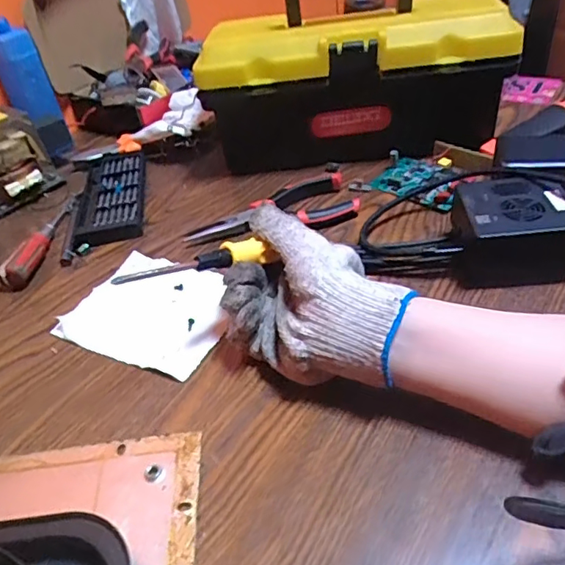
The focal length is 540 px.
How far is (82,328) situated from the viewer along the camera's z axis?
1.385ft

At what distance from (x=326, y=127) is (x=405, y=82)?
0.087m

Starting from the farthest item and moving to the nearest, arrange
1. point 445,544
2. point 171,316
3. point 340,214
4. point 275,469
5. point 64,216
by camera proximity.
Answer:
1. point 64,216
2. point 340,214
3. point 171,316
4. point 275,469
5. point 445,544

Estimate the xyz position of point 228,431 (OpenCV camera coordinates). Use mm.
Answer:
(-34, 93, 339)

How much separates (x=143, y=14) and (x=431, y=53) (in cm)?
44.0

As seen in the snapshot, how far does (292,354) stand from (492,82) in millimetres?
335

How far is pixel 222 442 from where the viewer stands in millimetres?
334

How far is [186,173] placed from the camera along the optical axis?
0.593 meters

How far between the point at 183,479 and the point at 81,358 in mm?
138

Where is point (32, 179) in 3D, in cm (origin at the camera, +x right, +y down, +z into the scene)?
(-26.2, -10.8, 56.9)

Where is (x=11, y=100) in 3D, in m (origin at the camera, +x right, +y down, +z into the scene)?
(-0.311, -0.208, 0.624)

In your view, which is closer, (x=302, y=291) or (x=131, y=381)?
(x=302, y=291)

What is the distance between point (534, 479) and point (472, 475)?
0.032 metres

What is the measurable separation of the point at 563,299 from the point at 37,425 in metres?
0.372

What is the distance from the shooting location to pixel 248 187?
0.550 m

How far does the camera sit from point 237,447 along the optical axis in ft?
1.082

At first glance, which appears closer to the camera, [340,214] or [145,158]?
[340,214]

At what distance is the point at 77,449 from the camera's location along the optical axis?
1.107 ft

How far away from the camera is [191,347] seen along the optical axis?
39.6cm

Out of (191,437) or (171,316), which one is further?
(171,316)

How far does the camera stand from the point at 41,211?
22.76 inches

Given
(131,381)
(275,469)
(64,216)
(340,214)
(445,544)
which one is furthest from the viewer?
(64,216)

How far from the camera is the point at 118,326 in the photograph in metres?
0.424
